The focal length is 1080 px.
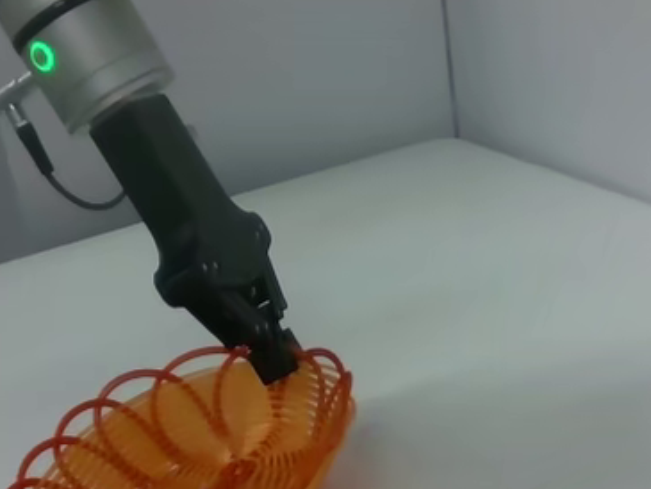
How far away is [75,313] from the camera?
0.727 metres

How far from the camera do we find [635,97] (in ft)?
2.407

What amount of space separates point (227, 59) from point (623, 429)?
0.534m

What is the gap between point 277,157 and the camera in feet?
3.103

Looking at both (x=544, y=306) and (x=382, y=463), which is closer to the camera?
(x=382, y=463)

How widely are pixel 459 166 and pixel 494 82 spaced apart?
0.080m

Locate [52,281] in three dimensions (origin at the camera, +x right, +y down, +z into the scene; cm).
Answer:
(-20.1, 2.7, 79.4)

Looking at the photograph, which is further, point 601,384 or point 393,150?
point 393,150

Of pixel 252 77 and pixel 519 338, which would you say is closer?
pixel 519 338

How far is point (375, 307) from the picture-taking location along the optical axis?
646 millimetres

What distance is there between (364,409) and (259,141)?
0.445 m

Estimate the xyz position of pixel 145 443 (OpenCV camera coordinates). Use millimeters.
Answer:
(-81, 89, 478)

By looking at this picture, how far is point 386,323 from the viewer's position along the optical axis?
62.4cm

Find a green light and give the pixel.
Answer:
[41,56]

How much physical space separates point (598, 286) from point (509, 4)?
31.6 centimetres

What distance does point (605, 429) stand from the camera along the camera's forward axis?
48.0 cm

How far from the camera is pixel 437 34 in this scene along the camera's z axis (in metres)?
0.972

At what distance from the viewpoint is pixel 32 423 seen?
22.91 inches
